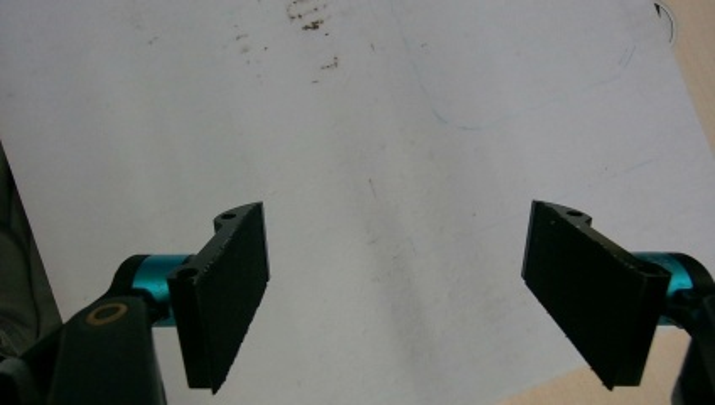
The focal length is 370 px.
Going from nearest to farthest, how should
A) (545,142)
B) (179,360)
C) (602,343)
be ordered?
1. (602,343)
2. (179,360)
3. (545,142)

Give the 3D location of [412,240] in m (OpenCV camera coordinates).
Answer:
(0.041, 0.028, 0.270)

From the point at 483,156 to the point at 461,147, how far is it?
1.8 centimetres

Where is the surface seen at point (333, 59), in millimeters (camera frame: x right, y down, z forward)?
(-18, -107, 275)

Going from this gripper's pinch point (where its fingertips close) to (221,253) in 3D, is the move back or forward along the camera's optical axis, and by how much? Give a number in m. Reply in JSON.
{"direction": "back", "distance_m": 0.039}

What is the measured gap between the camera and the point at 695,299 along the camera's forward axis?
0.067m

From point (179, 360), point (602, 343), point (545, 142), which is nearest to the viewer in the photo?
point (602, 343)

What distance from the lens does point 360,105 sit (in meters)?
0.274

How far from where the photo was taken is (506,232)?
10.79 inches

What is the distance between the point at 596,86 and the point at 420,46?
14.1 cm

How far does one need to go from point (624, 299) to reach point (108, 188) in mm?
300

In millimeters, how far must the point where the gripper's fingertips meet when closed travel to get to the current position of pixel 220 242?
52

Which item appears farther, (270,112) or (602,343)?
(270,112)

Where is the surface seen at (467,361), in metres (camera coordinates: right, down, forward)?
(0.081, 0.117, 0.267)

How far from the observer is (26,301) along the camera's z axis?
0.893 ft

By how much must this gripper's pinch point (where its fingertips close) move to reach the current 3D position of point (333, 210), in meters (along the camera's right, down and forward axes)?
(-0.026, -0.001, 0.156)

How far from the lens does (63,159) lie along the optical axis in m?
0.261

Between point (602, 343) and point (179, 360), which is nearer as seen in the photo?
point (602, 343)

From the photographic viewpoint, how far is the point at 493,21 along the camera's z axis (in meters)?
0.283

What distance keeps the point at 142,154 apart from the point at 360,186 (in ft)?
0.522

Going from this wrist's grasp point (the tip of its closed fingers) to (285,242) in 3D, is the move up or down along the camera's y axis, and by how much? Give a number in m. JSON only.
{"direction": "down", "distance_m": 0.022}

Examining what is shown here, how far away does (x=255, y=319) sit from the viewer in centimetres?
26.1

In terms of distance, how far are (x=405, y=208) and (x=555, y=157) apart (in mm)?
123

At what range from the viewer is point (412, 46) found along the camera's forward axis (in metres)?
0.279

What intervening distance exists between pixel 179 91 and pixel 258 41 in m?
0.069

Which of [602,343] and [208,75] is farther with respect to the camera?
[208,75]

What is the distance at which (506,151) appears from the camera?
278 millimetres
